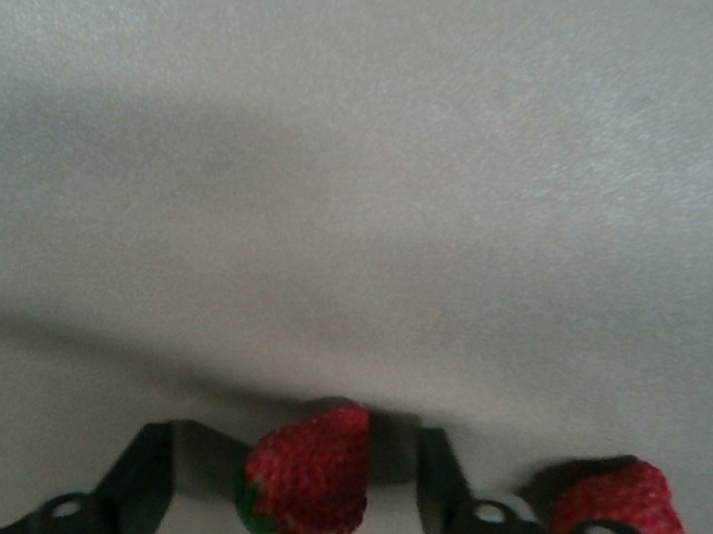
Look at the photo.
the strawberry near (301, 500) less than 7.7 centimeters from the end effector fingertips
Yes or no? Yes.
